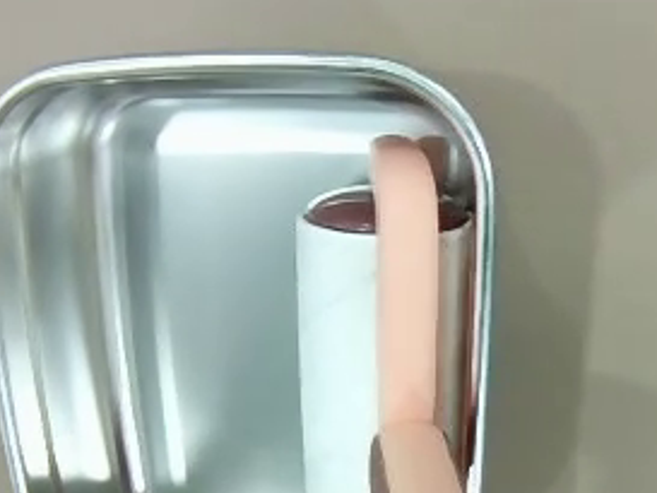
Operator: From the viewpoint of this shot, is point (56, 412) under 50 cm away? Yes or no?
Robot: Yes
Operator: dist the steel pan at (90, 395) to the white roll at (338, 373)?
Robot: Around 96 mm
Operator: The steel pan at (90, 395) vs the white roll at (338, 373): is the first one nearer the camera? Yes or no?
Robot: No
